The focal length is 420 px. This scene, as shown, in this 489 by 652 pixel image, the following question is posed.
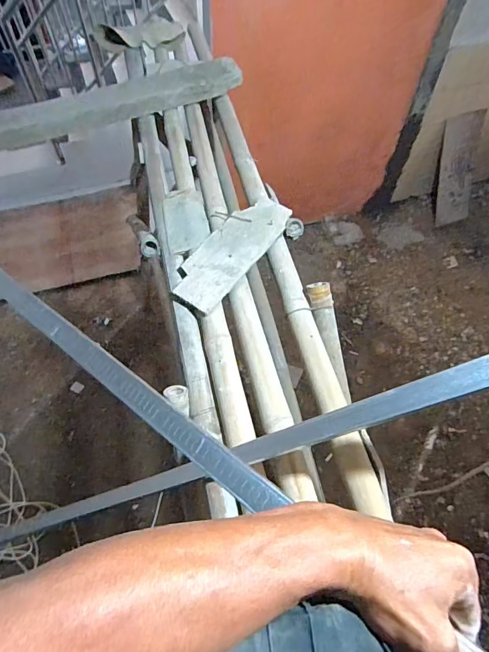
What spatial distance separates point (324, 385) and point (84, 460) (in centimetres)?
208.6

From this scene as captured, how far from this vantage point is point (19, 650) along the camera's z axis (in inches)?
6.25

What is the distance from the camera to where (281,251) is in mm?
965

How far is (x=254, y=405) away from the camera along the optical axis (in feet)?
2.59

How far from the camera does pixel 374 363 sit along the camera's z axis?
2.44m

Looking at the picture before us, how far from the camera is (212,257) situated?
0.94 metres

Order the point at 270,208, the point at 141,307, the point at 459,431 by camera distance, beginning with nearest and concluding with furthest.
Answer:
1. the point at 270,208
2. the point at 459,431
3. the point at 141,307

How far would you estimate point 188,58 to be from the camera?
151.9 cm

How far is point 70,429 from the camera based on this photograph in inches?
96.33

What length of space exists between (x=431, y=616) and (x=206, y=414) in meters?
0.55

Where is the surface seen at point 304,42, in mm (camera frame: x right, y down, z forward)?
(347, -1644, 2407)

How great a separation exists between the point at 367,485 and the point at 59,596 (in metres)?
0.61

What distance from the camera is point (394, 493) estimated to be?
7.233 ft

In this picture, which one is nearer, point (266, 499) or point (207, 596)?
point (207, 596)

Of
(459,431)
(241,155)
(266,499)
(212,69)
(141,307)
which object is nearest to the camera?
(266,499)

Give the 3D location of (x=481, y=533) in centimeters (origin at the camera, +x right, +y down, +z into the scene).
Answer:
(121.1, 106.0, 211.8)

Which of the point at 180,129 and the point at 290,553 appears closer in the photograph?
the point at 290,553

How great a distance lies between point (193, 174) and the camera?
3.787 ft

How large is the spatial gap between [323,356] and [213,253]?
0.35 meters

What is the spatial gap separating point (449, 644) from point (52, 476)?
8.322 ft

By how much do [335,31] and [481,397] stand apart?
2313 millimetres

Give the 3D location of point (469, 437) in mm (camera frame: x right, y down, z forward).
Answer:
(1287, 637, 2372)

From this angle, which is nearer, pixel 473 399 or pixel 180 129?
pixel 180 129
